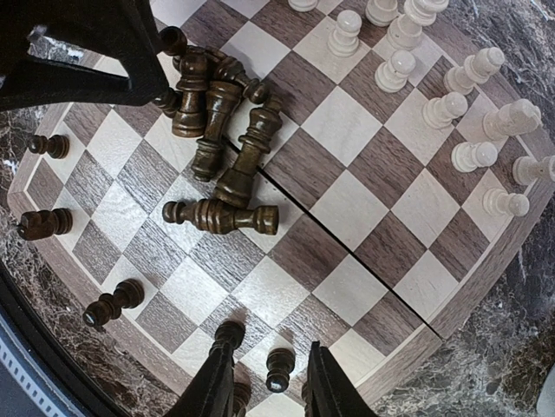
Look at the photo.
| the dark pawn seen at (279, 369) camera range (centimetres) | 13.6 |
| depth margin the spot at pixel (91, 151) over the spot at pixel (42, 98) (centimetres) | 8.6 |
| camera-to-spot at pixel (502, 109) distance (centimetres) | 11.4 |
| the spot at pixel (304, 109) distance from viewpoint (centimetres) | 14.2 |
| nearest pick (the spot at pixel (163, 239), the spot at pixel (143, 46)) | spot at pixel (143, 46) |
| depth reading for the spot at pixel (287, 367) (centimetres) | 14.2 |
